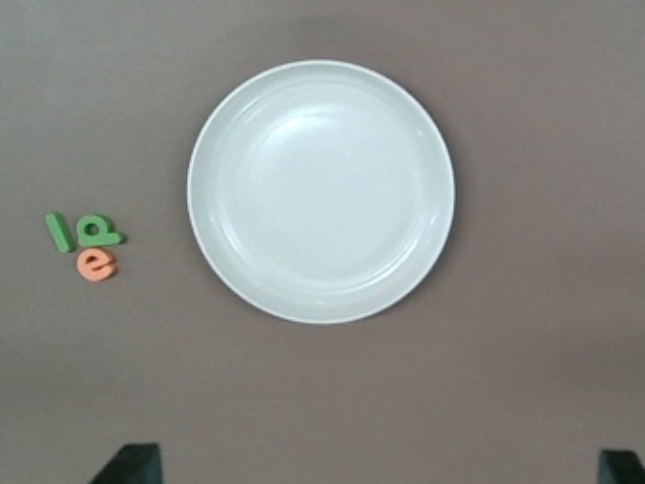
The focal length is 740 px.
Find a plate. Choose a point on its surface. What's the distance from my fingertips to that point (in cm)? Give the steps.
Where the fingertips would meet: pixel (386, 465), depth ~ 16.4 cm
Plate: pixel (322, 188), depth ~ 57.4 cm
Forward = object depth - fingertip depth = 57.4 - 16.4 = 41.0 cm
Right of the fingertips ~ -7.7 cm
Down from the fingertips ~ -6.6 cm
Total distance = sqrt(forward**2 + right**2 + down**2) = sqrt(41.0**2 + (-7.7)**2 + (-6.6)**2) = 42.2 cm
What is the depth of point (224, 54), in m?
0.563
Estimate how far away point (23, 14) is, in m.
0.554
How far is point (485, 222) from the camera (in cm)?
58.7
